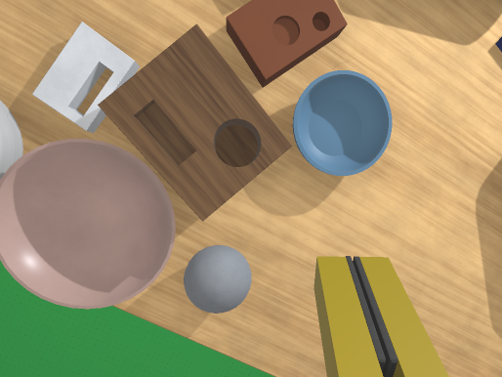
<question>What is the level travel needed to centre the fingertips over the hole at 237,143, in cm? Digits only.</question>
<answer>6.4</answer>
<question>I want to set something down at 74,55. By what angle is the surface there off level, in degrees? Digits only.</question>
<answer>0</answer>
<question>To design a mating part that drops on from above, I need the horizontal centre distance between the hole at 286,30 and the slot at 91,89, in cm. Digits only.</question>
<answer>19.1</answer>
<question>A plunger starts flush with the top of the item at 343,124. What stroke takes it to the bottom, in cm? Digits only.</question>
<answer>2.5</answer>
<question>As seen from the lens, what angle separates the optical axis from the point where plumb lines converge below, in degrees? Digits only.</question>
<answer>5</answer>
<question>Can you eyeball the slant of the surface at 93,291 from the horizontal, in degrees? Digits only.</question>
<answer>52</answer>
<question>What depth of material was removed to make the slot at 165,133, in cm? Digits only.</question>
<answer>0.8</answer>
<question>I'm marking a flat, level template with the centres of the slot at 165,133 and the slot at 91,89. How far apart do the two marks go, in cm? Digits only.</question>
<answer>8.8</answer>
